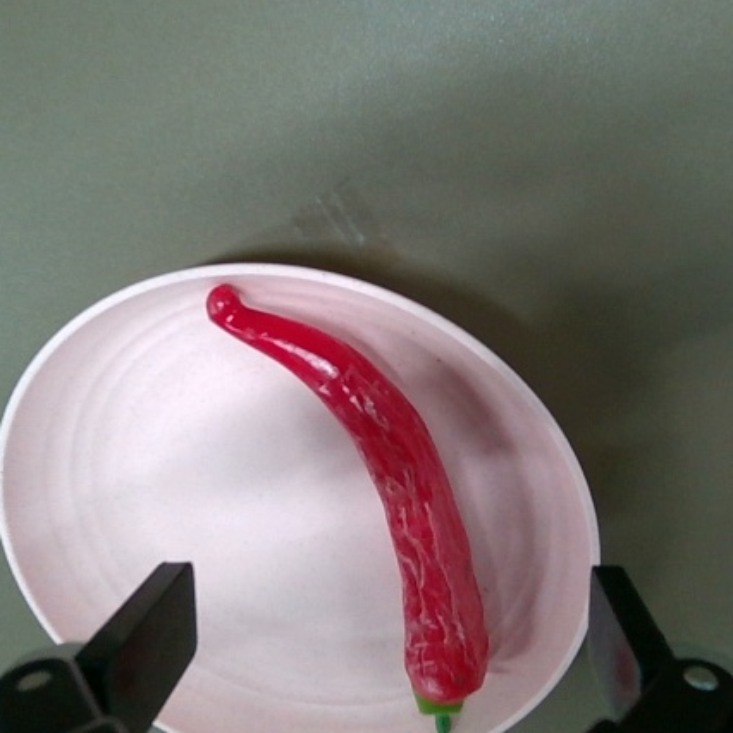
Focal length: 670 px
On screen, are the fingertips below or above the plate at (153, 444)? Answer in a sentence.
In the 2D image, the fingertips are below the plate at (153, 444).

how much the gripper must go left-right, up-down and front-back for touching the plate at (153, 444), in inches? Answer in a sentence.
The fingertips will meet the plate at (153, 444) after a gripper-frame move of 3.4in to the left, 0.6in up and 2.6in forward.

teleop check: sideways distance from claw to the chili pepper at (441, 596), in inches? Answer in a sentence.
Taken left-right from the claw, the chili pepper at (441, 596) is located 0.5in to the right.

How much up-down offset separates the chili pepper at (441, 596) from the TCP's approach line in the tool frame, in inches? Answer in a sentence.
In the gripper frame, the vertical correction needed to align with the chili pepper at (441, 596) is 1.0in down.

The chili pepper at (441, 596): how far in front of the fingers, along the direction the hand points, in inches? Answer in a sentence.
Projected onto the approach axis, the distance from the fingertips to the chili pepper at (441, 596) comes to 1.7in.

